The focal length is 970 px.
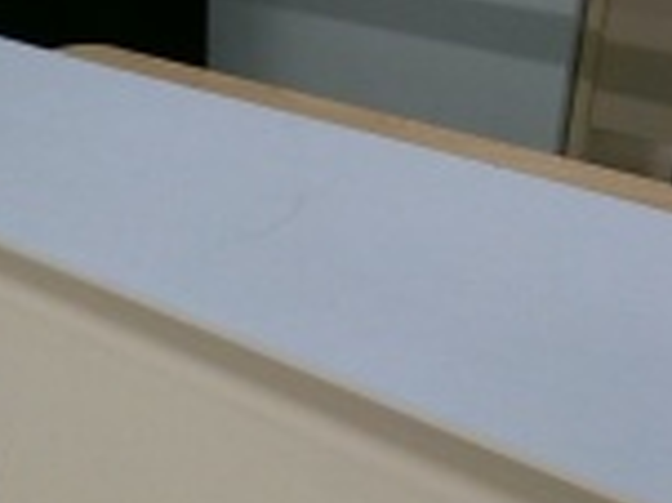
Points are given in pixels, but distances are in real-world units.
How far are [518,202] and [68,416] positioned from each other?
238 millimetres

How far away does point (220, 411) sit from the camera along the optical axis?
0.917 ft

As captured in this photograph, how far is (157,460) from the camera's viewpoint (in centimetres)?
25.7

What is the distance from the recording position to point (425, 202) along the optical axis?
0.435m

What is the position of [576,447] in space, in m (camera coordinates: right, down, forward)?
(0.069, 0.056, 0.271)

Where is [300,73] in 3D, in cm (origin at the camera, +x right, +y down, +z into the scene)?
(-6.3, -31.5, 178.7)

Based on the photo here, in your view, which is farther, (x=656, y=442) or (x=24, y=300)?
(x=24, y=300)

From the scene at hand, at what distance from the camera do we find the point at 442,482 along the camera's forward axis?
0.251 m

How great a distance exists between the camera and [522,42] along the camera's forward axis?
1511 mm

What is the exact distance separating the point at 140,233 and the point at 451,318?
136 mm

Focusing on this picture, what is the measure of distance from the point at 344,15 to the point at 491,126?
1.059ft

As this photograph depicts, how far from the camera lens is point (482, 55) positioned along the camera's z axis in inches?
61.37

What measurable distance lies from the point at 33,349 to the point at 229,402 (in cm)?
7.0

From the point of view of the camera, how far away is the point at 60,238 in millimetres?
391

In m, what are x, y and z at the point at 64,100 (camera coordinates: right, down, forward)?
(-0.153, -0.084, 0.561)

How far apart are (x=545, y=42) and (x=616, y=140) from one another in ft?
0.643

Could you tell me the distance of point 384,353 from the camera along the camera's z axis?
12.46 inches

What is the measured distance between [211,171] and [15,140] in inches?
4.24

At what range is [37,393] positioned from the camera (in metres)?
0.284
